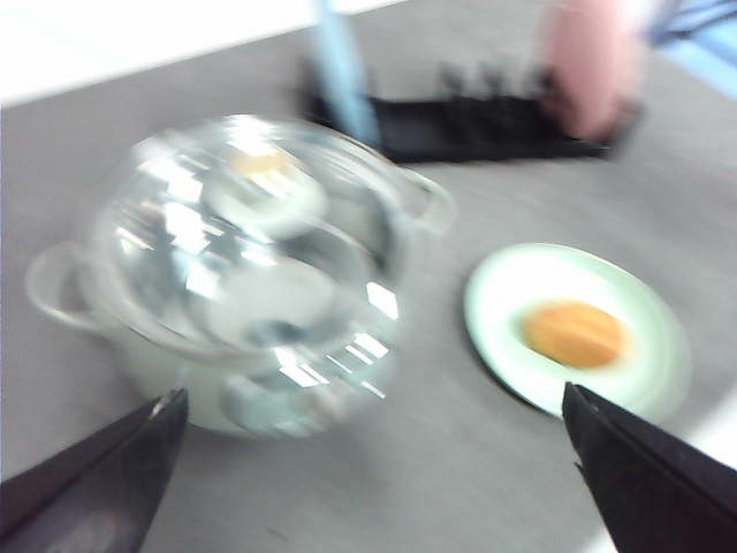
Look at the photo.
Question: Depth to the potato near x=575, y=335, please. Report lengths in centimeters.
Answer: 47.7 centimetres.

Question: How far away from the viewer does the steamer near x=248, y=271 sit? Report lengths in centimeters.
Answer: 49.4 centimetres.

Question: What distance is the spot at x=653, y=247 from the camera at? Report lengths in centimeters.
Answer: 62.3 centimetres.

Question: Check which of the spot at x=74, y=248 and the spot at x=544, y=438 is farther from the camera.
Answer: The spot at x=74, y=248.

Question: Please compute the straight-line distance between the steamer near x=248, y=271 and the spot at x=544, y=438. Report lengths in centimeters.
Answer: 30.8 centimetres.

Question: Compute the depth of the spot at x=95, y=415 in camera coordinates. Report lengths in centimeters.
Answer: 43.0 centimetres.

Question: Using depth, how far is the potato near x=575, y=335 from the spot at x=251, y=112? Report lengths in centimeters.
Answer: 49.4 centimetres.

